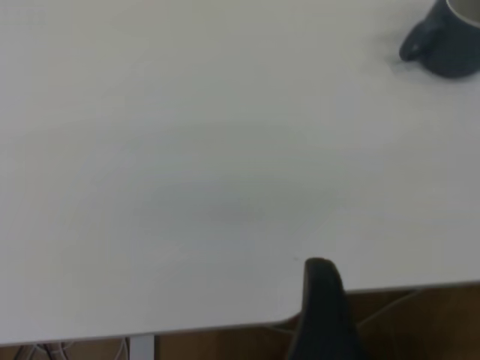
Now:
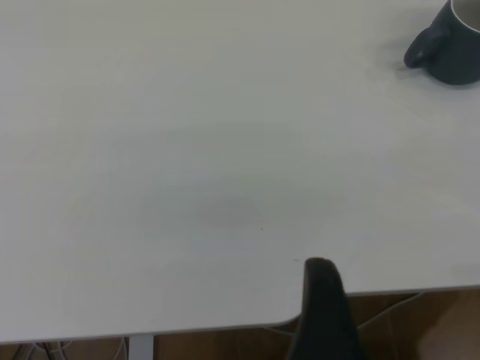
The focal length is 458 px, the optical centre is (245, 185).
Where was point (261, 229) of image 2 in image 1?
[259, 226]
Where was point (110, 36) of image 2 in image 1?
[103, 35]
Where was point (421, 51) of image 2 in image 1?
[416, 44]
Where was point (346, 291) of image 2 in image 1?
[345, 289]
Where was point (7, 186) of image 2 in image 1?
[2, 189]
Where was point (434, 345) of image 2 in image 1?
[435, 338]
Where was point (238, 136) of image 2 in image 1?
[235, 133]
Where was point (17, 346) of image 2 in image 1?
[18, 347]
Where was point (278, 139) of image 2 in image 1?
[275, 135]
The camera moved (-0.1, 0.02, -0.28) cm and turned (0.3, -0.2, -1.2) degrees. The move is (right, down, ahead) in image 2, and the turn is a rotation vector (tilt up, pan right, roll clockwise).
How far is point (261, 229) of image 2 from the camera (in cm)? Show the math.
In image 1: (259, 226)
Lens distortion: small
With the camera's turn undone = (259, 226) rotated by (-0.3, 0.2, 1.2) degrees = (260, 229)
Shift in x = 260 − 261 = -1 px, too small to triangulate
Estimated depth ≈ 48.9 cm
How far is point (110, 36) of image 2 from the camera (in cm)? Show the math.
In image 1: (103, 35)
Lens distortion: small
With the camera's turn undone = (103, 35) rotated by (-0.3, 0.2, 1.2) degrees = (108, 35)
Shift in x = 108 − 110 = -2 px, too small to triangulate
Estimated depth ≈ 60.0 cm
